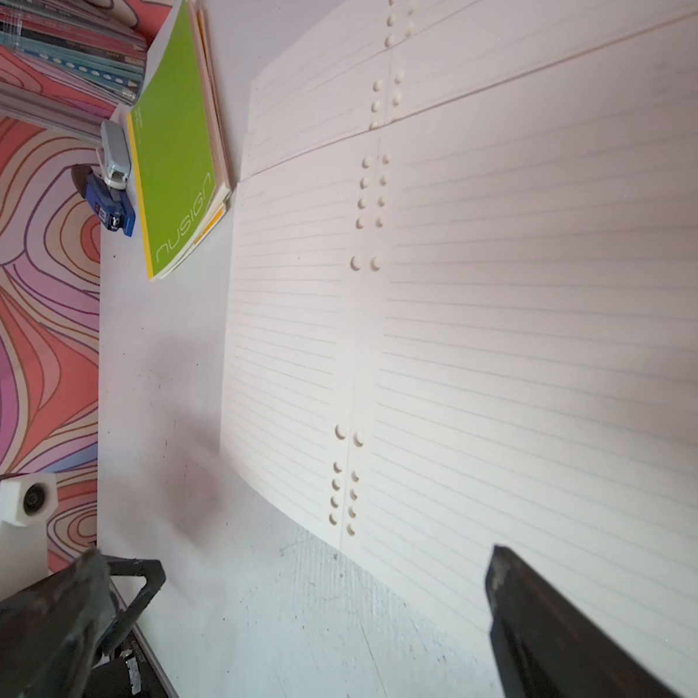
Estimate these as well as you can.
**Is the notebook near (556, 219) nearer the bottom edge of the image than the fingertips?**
No

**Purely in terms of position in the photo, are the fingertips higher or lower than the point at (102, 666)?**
Higher

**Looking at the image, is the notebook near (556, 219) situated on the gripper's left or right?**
right

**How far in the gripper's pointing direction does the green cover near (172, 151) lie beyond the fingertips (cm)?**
37

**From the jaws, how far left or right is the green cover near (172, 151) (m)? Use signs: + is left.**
0.13

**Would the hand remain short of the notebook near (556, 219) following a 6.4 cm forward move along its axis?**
Yes

